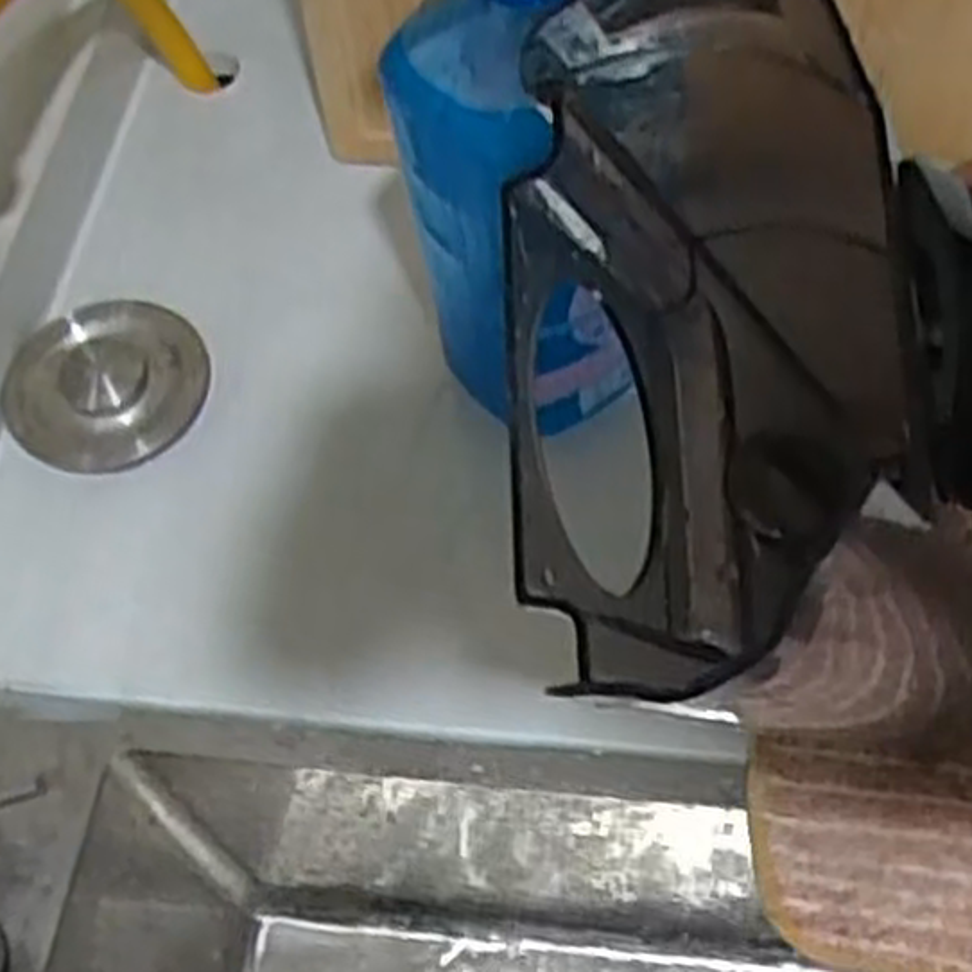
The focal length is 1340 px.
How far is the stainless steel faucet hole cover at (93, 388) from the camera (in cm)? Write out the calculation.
Edge pixels: (1, 386), (210, 386)
Real size ≈ 9.0 cm
Size in the image = 210 - 1 = 209 px
Distance from the camera = focal length × real size / size in the image = 1340 × 9.0 / 209 = 57.7 cm
